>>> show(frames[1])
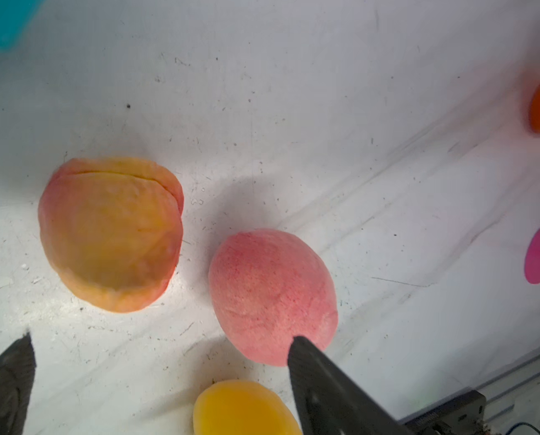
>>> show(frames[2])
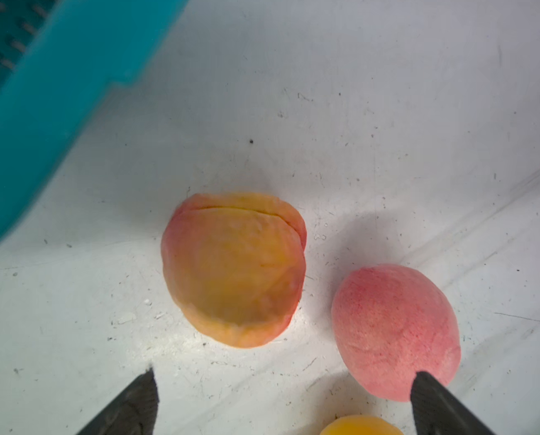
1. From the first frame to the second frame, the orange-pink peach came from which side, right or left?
Left.
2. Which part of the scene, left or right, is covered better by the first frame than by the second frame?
Right.
